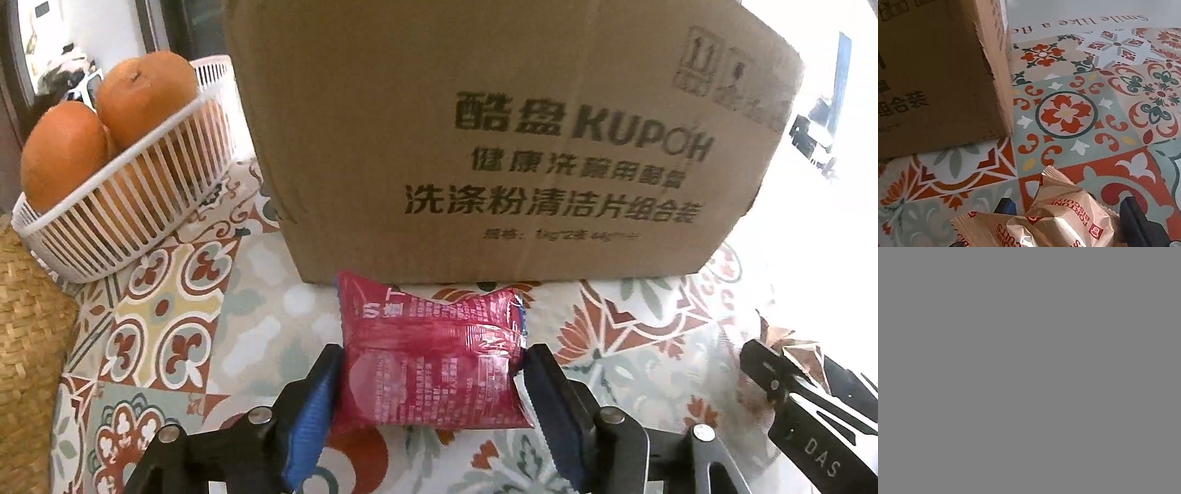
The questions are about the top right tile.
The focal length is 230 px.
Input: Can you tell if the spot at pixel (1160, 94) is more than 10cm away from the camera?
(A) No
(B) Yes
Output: (B)
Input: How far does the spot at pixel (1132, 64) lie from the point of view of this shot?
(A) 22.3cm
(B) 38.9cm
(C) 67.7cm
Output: (A)
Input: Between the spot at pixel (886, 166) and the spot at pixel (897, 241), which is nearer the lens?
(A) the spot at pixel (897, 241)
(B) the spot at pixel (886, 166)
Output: (A)
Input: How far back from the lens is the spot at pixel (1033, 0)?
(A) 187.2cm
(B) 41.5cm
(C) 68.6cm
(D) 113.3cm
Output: (B)
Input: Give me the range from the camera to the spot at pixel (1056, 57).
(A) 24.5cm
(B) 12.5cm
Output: (A)
